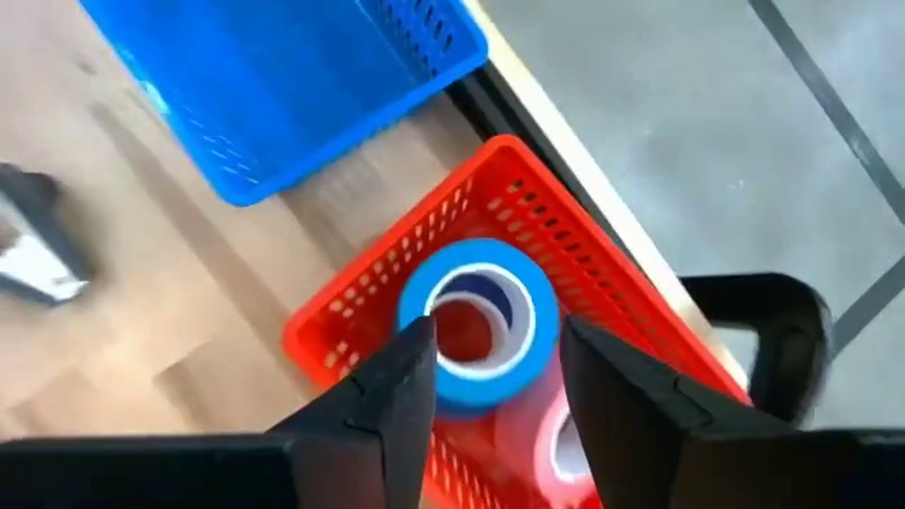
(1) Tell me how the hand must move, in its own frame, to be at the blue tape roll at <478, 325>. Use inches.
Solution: Move the gripper 0.1 in left, 1.8 in down and 3.3 in forward.
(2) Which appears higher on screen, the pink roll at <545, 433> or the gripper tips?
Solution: The gripper tips are higher in the image.
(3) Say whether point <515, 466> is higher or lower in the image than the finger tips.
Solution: In the image, point <515, 466> appears lower than the finger tips.
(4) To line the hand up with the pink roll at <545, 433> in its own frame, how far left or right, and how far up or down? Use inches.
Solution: In the tool frame, pointing the fingers straight at the pink roll at <545, 433> calls for a shift of 0.8 in right and 2.6 in down.
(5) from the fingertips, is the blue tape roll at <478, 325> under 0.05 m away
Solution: nope
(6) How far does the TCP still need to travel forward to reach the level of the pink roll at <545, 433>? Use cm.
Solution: About 4.0 cm along the axis.
